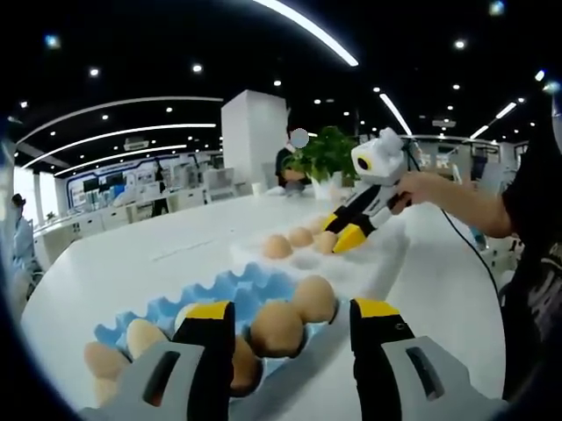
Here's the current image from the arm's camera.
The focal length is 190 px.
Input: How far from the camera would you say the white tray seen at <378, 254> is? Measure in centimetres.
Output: about 24.5 cm
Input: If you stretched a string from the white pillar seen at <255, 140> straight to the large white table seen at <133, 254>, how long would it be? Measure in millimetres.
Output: about 3262 mm
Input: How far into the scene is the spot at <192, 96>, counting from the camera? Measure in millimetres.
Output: about 2947 mm
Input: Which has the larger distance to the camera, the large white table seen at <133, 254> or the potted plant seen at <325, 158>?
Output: the potted plant
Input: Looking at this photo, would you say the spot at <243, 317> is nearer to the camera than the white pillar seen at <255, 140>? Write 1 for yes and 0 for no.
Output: 1
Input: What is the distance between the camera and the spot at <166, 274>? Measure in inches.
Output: about 10.6 in
